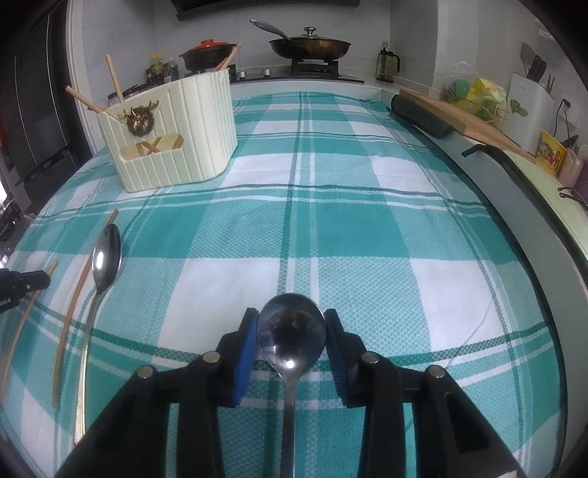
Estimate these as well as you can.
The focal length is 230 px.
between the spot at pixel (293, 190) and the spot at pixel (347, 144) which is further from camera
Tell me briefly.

My answer is the spot at pixel (347, 144).

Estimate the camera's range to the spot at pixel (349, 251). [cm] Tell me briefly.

That's 16.8 centimetres.

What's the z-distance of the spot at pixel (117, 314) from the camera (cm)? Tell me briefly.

Around 13.2 centimetres.

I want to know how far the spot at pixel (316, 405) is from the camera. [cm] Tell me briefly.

10.0 centimetres.

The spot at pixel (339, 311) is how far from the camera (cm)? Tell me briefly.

Roughly 13.5 centimetres.

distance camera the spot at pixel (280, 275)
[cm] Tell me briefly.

It's about 15.5 centimetres away.

